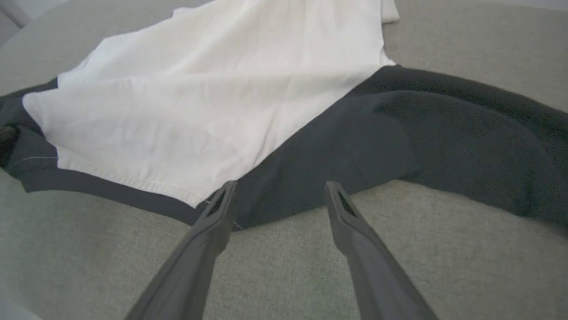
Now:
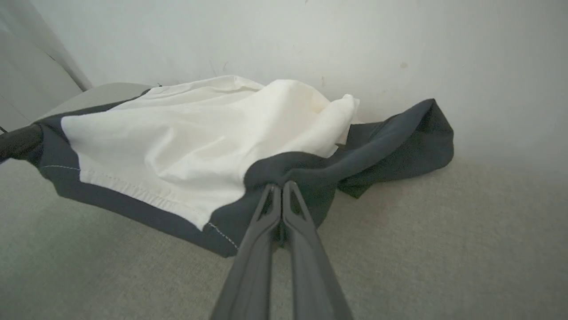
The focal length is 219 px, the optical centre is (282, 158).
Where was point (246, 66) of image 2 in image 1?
out of view
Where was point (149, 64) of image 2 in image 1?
out of view
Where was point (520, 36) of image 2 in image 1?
out of view
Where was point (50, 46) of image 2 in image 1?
out of view
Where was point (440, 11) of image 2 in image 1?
out of view
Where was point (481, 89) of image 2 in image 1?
out of view
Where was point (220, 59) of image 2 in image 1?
out of view
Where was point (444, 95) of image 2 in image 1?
out of view
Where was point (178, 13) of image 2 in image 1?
out of view
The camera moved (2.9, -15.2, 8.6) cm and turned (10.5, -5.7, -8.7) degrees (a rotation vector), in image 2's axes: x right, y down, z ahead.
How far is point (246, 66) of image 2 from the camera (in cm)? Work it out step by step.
Same point in image 1: out of view, so can't triangulate
Depth ~ 46.0 cm
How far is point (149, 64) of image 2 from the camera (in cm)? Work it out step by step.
Same point in image 1: out of view, so can't triangulate
Depth ~ 61.5 cm
